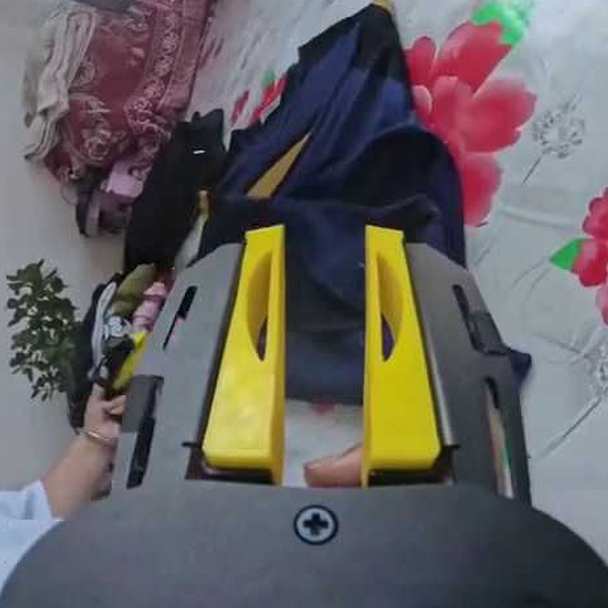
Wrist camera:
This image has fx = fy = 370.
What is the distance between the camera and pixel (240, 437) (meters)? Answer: 0.067 m
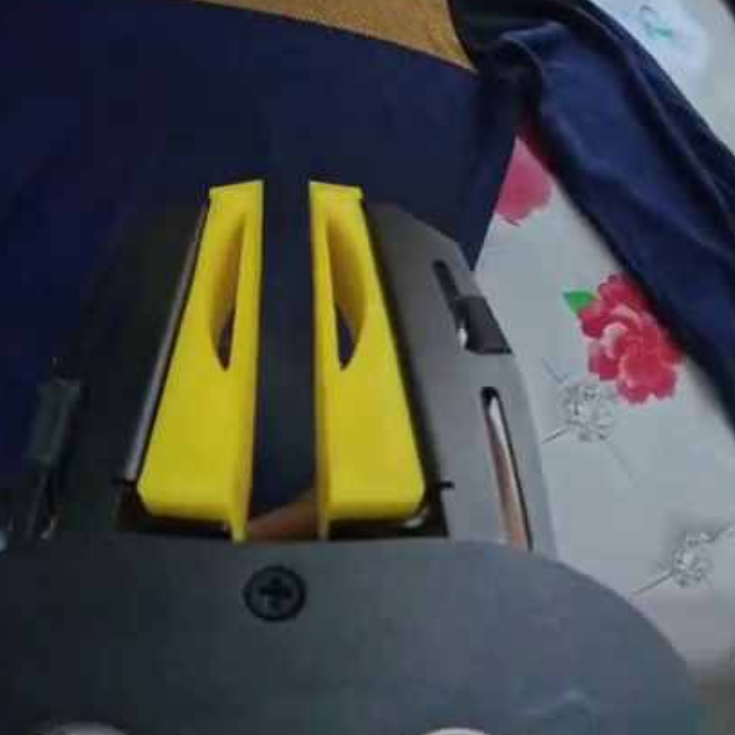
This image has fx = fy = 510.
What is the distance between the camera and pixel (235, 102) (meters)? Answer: 0.309 m
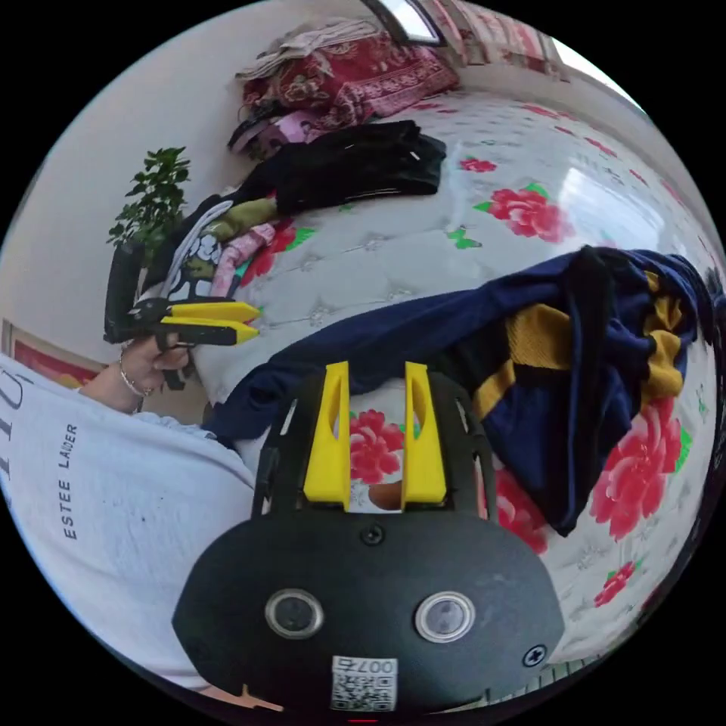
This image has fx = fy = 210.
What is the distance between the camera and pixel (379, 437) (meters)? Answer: 0.235 m
